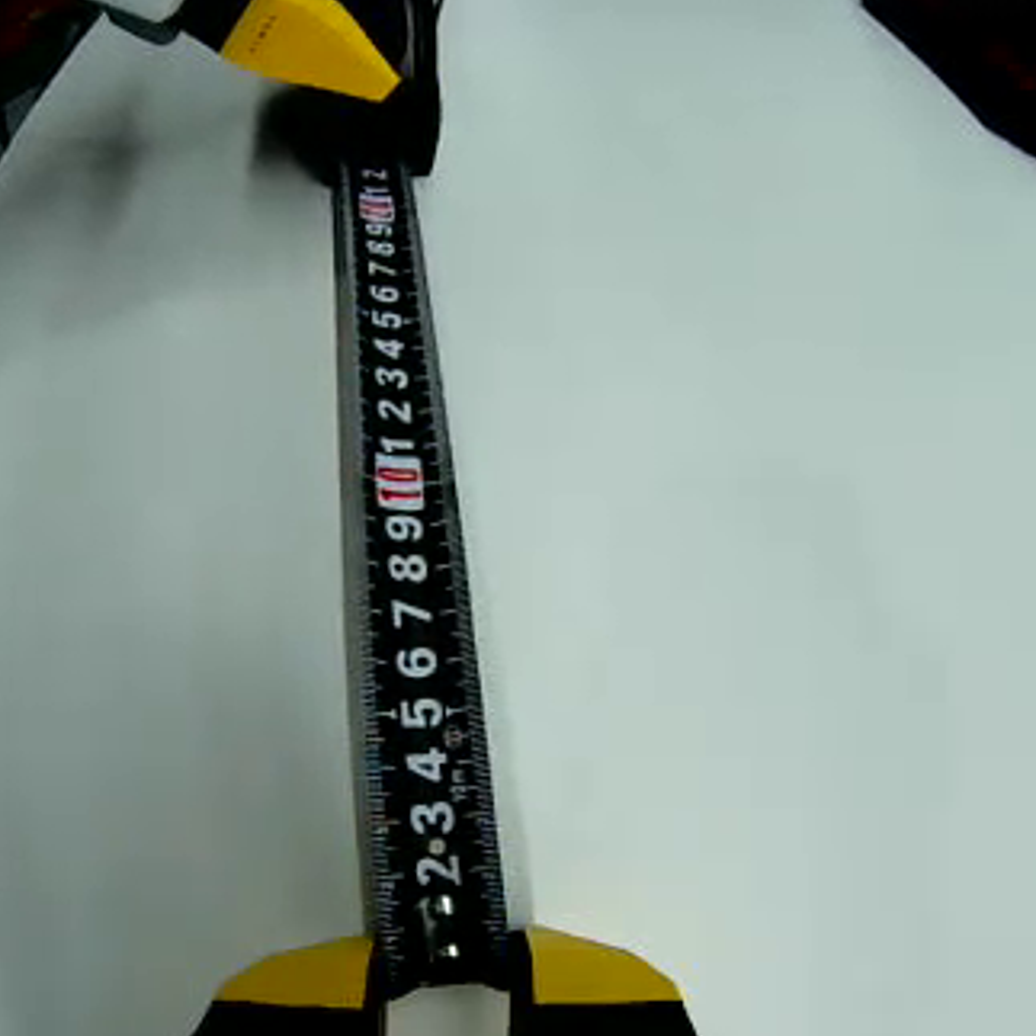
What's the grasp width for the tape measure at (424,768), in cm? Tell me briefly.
A grasp on the tape measure at (424,768) requires a jaw opening of about 2.2 centimetres.
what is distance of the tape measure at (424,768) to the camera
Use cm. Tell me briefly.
Along the camera's viewing axis, the tape measure at (424,768) is 11.6 centimetres out.
